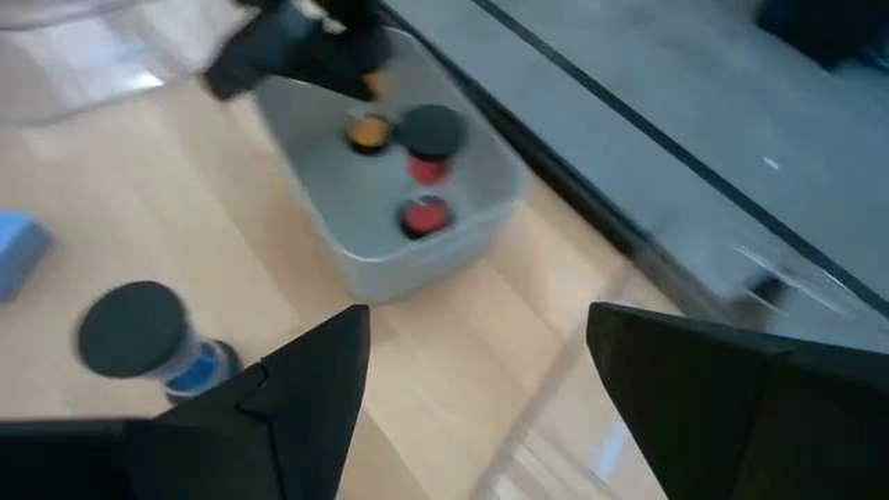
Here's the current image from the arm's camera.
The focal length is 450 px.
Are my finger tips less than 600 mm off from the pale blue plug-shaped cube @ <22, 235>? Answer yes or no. yes
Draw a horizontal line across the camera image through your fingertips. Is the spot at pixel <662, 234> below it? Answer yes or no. no
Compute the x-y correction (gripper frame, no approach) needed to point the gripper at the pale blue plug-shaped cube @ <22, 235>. 295 mm to the left, then 42 mm down
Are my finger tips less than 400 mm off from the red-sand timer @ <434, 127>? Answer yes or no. yes
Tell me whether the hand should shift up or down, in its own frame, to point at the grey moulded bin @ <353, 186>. down
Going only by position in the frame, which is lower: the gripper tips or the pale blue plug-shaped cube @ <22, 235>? the gripper tips
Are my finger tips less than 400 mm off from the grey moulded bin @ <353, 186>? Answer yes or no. yes
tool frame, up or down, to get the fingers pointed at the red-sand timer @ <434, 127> up
